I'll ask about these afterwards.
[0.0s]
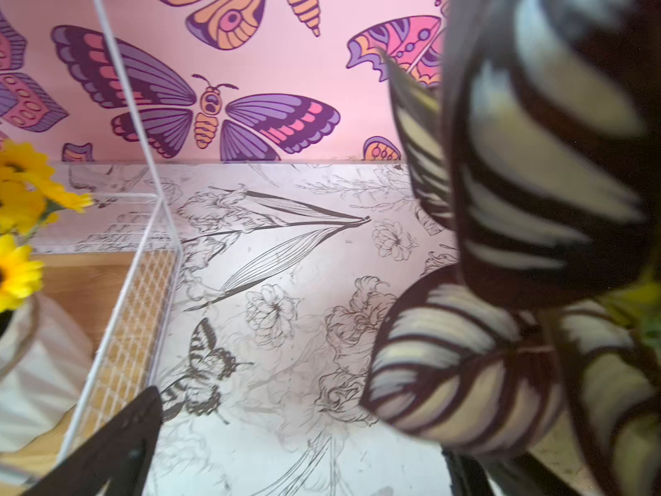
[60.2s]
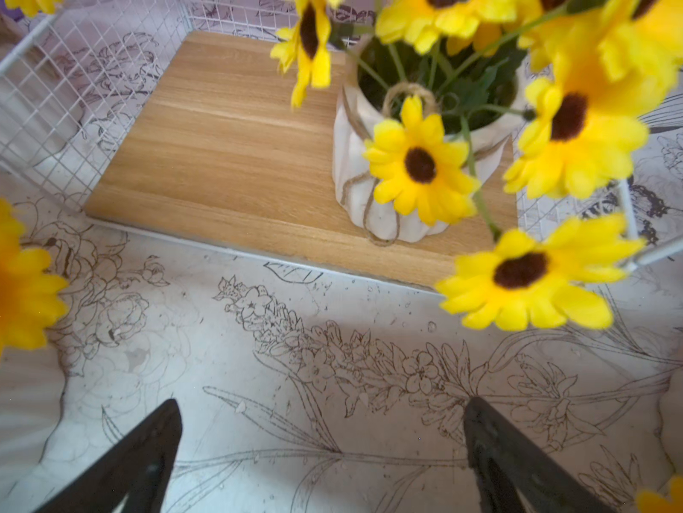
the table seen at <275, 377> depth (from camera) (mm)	166
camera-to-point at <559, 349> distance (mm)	186
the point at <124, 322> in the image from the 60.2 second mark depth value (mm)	170
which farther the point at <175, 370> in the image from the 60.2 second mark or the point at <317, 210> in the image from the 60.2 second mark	point at <317, 210> in the image from the 60.2 second mark
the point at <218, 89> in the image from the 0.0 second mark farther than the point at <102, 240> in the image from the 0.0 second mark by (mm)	79
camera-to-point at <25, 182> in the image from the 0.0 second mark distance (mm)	152
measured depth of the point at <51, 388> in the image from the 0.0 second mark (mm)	165
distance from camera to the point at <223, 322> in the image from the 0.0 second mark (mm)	260
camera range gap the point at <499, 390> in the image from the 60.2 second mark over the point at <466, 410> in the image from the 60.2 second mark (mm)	74
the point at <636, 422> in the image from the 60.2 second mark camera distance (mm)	174
